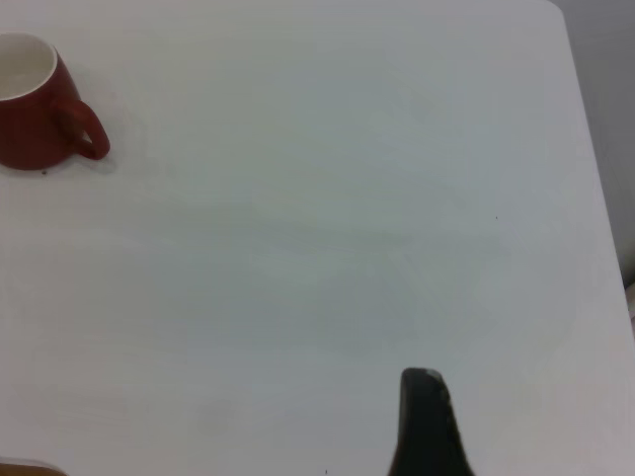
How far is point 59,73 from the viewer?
49.7cm

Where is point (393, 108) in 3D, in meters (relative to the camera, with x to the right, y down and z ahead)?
(0.076, -0.130, 0.623)

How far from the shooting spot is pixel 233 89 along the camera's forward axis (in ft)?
2.033

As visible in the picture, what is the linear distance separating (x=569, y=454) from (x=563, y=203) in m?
0.230

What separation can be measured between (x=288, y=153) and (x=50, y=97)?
208 mm

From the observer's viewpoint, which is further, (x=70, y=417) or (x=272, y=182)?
(x=272, y=182)

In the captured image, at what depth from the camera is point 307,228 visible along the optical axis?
542 mm

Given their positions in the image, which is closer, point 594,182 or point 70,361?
point 70,361

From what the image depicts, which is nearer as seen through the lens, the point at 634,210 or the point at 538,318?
the point at 538,318

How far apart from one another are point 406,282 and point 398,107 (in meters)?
0.197

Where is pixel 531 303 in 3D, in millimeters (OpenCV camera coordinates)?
(179, 55, 521)

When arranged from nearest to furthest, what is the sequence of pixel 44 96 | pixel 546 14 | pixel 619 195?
pixel 44 96 → pixel 546 14 → pixel 619 195

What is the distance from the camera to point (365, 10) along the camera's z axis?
0.695 metres

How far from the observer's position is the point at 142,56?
0.633 m

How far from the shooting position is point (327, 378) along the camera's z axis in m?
0.474

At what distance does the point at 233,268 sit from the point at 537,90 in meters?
0.374

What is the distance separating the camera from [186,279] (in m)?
0.508

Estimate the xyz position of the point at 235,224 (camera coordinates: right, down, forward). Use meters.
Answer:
(-0.072, -0.012, 0.539)

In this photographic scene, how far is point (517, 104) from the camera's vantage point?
63.9 centimetres

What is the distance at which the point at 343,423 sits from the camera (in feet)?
1.500

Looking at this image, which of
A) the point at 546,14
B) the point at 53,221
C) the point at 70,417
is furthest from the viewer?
the point at 546,14

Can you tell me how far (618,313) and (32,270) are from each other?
484 mm

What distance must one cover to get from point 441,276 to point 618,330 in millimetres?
149
